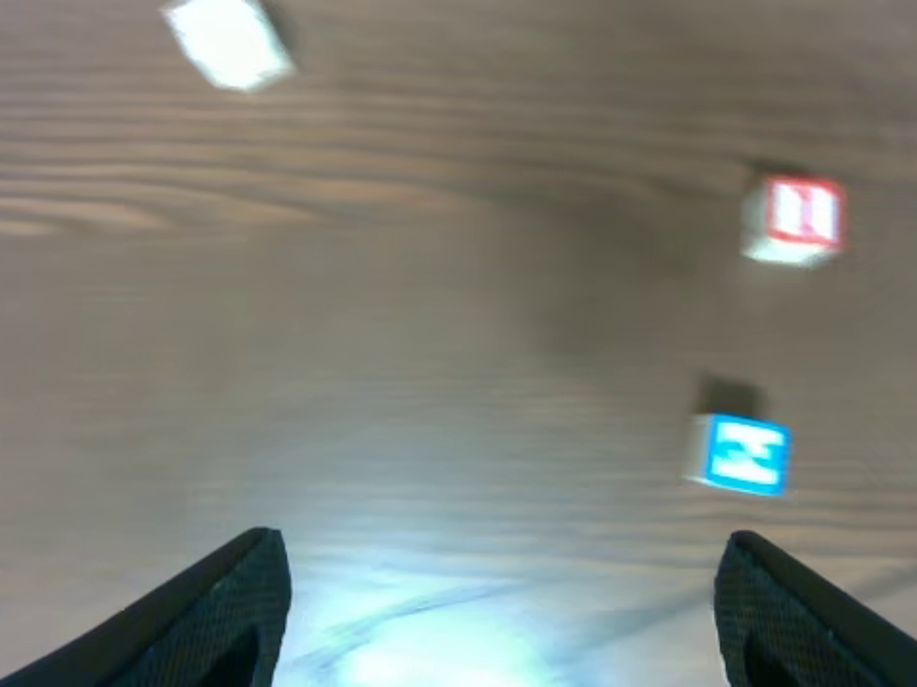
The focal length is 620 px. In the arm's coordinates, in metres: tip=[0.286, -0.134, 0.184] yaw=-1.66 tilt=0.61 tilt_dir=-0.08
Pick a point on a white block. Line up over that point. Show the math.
White block: at (234, 48)
Where the gripper would land: (496, 480)
Offset right in the picture ≈ -0.128 m
Offset up in the picture ≈ 0.203 m
Picture right, in the arm's axes = (cos(yaw), sin(yaw)) = (cos(-1.66), sin(-1.66)) = (-0.089, -0.996)
Picture up, in the arm's axes = (-sin(yaw), cos(yaw)) = (0.996, -0.089)
Move = offset right · picture right + offset up · picture up = -0.128 · (-0.089, -0.996) + 0.203 · (0.996, -0.089) = (0.214, 0.109) m
Target = tip + move = (0.286, -0.134) + (0.214, 0.109) = (0.500, -0.025) m
Distance to move = √(0.214² + 0.109²) = 0.240 m
Lined up already (within 0.02 m)? 0.240 ≥ 0.02, so no
